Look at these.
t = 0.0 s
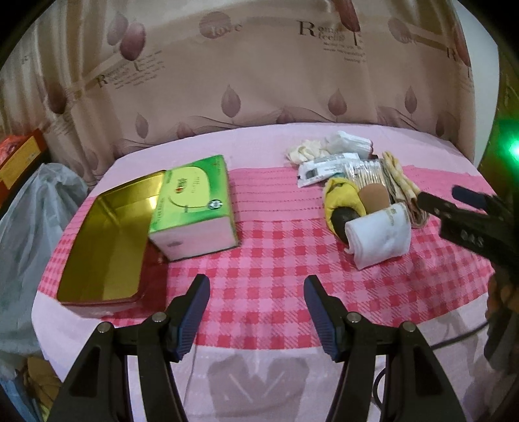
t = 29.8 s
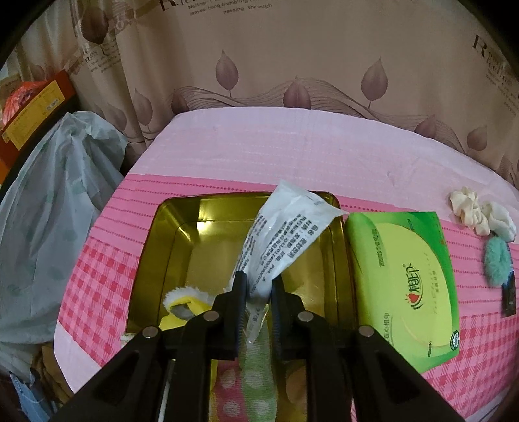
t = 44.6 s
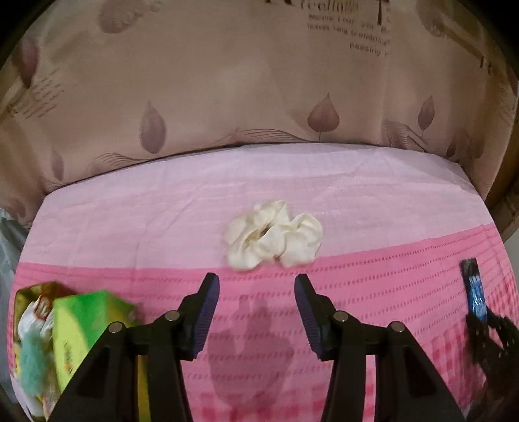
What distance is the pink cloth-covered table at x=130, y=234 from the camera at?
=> Around 23.3 centimeters.
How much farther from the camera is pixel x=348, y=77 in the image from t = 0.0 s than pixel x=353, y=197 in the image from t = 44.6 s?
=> 10.3 centimeters.
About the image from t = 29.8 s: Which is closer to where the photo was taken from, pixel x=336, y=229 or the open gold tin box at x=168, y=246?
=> Pixel x=336, y=229.
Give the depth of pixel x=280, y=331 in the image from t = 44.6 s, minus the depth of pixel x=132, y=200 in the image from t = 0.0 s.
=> -17.2 centimeters.
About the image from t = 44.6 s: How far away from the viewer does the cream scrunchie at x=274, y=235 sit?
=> Around 19.4 centimeters.
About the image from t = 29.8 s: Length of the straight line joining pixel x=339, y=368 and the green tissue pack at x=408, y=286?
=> Around 9.2 centimeters.
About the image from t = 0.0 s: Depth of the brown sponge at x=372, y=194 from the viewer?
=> Around 20.9 centimeters.
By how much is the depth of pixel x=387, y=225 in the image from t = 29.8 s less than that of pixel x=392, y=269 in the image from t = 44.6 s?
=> 6.4 centimeters.
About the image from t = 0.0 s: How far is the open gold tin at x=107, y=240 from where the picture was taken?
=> Around 28.6 centimeters.
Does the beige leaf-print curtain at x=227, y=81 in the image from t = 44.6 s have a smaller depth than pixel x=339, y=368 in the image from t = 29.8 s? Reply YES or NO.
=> NO.
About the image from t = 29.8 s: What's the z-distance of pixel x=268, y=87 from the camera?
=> Around 32.7 centimeters.
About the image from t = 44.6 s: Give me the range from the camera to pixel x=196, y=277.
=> Around 19.8 centimeters.
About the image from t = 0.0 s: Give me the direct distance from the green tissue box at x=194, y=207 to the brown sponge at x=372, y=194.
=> Around 20.7 centimeters.
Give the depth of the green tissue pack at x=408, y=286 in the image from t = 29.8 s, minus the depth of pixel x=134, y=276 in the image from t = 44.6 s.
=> -9.7 centimeters.
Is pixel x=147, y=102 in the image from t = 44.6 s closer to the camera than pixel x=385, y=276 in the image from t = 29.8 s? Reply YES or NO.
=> NO.
